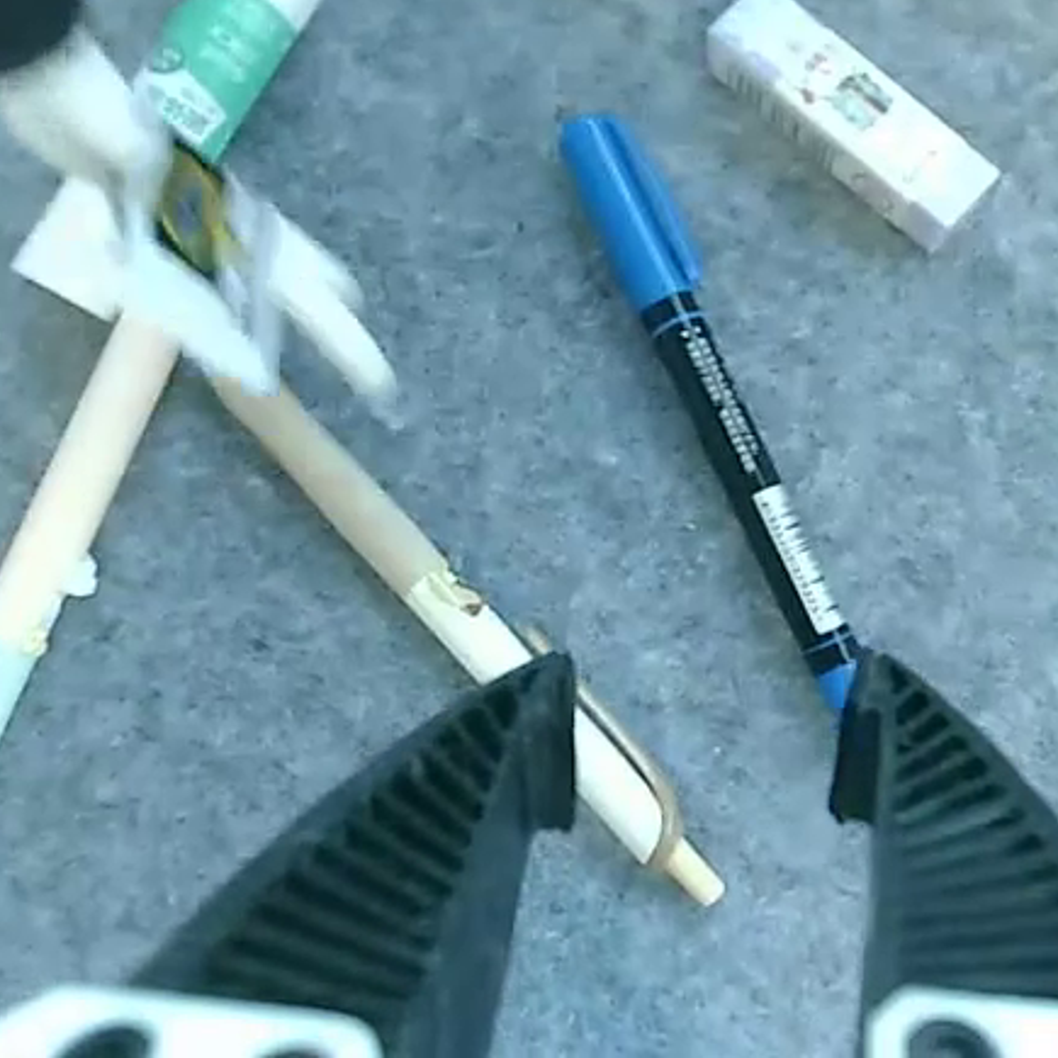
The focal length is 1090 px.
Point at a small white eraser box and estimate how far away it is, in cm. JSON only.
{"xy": [772, 54], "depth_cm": 20.4}
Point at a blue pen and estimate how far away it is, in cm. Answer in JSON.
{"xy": [626, 200], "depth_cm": 20.3}
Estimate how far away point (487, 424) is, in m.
0.21
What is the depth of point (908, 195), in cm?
19.9
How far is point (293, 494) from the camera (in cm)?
20.6
